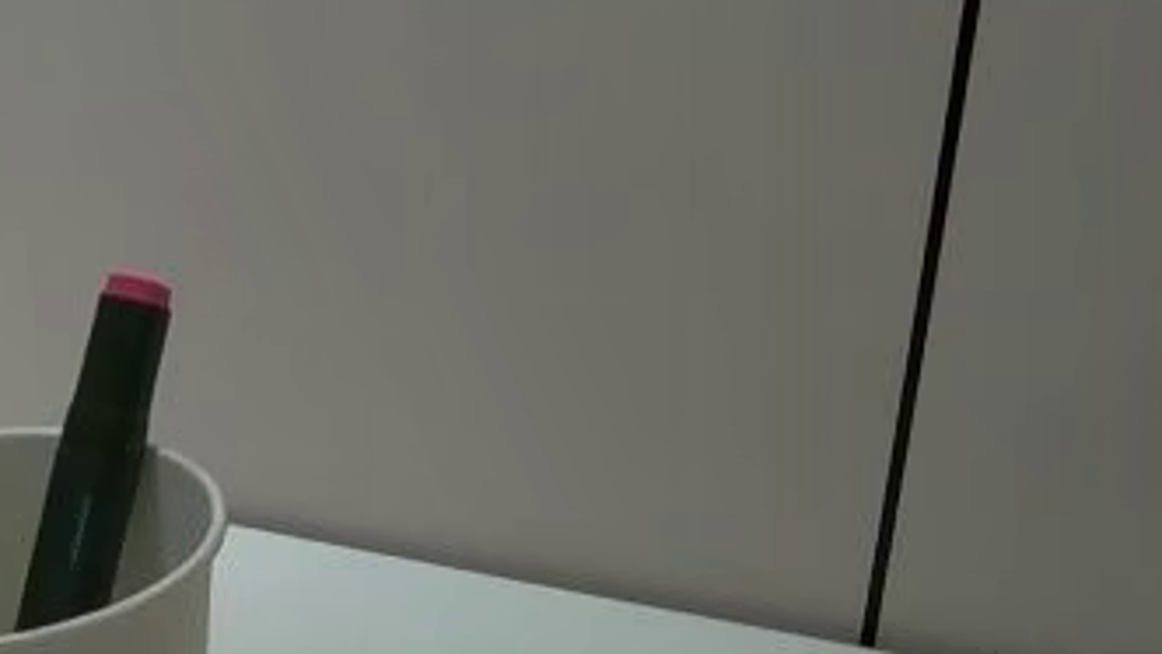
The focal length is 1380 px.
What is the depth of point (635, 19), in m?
0.40
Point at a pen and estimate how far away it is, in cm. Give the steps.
Pixel: (106, 424)
Edges: (56, 446), (141, 466)
Apparent size = sqrt((141 - 56)**2 + (466 - 446)**2) = 87 px
Real size ~ 1.6 cm
Depth = focal length * real size / apparent size = 1380 * 1.6 / 87 = 25.4 cm
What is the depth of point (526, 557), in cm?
48.4
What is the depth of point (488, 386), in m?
0.46
